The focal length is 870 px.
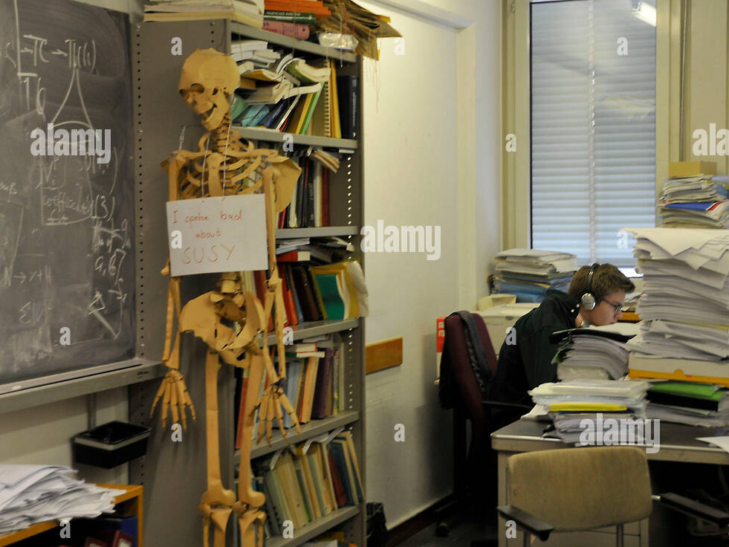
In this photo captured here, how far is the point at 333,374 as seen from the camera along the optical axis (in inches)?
128

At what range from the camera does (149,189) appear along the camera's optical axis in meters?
2.74

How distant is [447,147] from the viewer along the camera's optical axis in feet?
16.5

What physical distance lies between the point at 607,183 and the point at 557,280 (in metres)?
0.78

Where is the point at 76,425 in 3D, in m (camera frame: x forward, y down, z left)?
(2.61, 0.45, 0.85)

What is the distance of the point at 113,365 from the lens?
2.67 meters

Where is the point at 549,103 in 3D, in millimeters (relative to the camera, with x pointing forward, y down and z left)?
(5620, -1106, -1205)

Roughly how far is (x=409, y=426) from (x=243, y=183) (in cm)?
239

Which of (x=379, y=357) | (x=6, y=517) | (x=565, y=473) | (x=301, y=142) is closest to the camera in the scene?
(x=6, y=517)

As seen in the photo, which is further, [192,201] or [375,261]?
[375,261]

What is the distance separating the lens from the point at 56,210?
253 centimetres

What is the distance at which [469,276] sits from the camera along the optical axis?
17.1 ft

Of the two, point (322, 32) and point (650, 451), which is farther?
point (322, 32)

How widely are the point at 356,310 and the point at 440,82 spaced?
6.97ft

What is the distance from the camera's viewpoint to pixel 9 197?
238 centimetres

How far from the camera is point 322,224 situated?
3242mm

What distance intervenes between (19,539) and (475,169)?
12.1 ft

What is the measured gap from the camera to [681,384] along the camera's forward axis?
108 inches

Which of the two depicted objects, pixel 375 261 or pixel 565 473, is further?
pixel 375 261

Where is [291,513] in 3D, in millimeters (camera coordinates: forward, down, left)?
(3008, 826, 250)

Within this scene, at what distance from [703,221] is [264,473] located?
3.07 m

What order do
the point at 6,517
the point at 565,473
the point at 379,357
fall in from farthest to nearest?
the point at 379,357 > the point at 565,473 > the point at 6,517

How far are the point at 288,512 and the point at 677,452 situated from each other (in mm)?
1306
